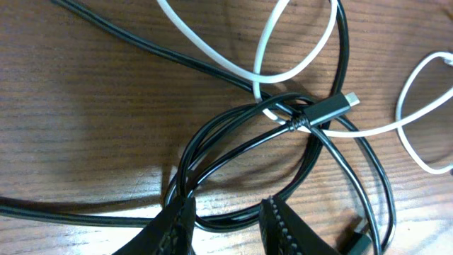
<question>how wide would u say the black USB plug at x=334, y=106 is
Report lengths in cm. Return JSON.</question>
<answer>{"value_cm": 1.2}</answer>
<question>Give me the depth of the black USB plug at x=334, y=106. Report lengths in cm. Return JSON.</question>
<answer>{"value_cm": 12.3}</answer>
